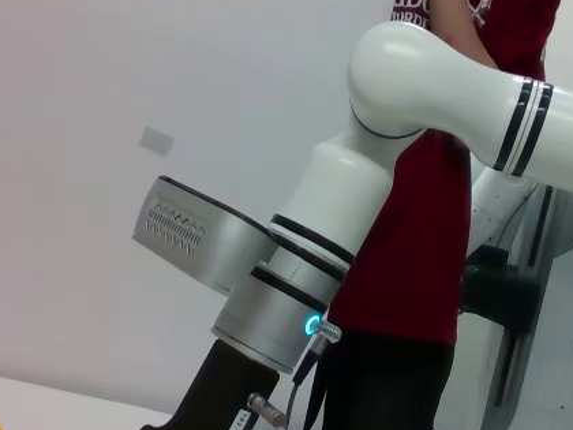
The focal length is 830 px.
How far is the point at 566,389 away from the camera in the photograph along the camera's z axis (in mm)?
2003

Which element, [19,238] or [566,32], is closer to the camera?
[19,238]

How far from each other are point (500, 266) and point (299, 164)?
128.3cm

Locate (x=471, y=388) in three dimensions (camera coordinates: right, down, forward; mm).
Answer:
(494, 464, 2193)

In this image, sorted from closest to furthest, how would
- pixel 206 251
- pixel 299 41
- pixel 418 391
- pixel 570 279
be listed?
pixel 206 251 → pixel 299 41 → pixel 418 391 → pixel 570 279

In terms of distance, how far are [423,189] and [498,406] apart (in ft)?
3.816

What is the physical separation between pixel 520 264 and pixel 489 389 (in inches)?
12.81

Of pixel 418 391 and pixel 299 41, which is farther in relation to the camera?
pixel 418 391

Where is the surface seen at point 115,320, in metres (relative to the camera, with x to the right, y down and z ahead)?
(-0.174, 0.107, 0.849)

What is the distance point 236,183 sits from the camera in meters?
0.838

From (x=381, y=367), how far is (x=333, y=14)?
1.594 feet

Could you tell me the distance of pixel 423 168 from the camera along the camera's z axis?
1.046 m

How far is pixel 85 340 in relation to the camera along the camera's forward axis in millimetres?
851

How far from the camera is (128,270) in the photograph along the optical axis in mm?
846

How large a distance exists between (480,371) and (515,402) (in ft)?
0.420

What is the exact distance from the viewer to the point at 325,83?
83.2 cm

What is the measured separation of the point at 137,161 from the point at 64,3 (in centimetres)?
16.7

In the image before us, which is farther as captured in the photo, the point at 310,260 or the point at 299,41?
the point at 299,41

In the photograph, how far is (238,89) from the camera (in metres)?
0.834

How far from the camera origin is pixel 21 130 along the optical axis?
841 millimetres

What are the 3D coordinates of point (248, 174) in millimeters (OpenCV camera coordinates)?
(-38, -41, 837)

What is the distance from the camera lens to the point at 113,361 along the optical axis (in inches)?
33.54

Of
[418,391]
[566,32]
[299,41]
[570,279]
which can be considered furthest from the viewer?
[566,32]
